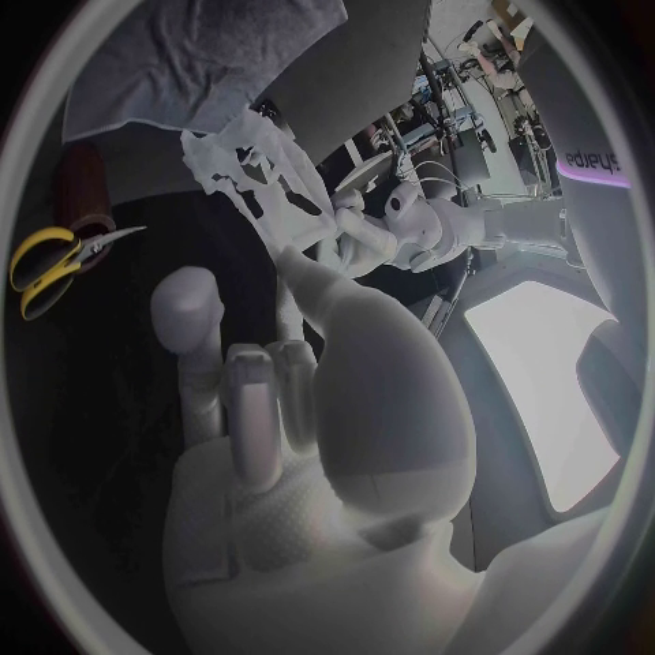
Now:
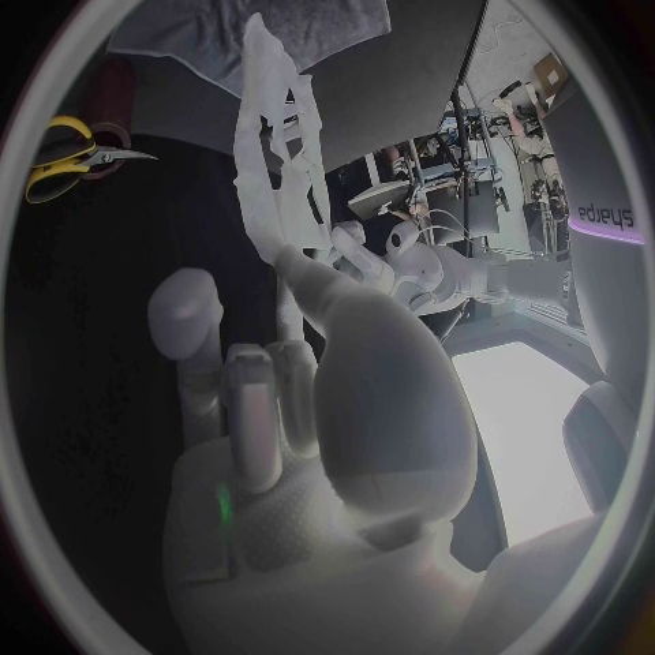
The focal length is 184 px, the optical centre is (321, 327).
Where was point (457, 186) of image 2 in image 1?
[440, 142]
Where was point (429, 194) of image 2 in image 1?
[414, 158]
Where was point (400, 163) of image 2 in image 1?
[379, 135]
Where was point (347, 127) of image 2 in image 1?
[321, 123]
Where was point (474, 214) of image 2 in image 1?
[462, 167]
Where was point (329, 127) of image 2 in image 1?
[303, 129]
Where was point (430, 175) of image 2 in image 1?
[411, 139]
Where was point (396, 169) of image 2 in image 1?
[376, 144]
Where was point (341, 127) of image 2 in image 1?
[315, 125]
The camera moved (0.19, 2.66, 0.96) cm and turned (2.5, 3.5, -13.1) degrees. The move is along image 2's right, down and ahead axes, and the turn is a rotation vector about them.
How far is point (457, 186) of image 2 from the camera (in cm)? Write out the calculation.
In image 1: (440, 142)
Lens distortion: too large to triangulate
Estimated depth ~ 90.2 cm
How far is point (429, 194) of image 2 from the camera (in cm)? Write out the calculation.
In image 1: (414, 158)
Lens distortion: too large to triangulate
Estimated depth ~ 102.1 cm
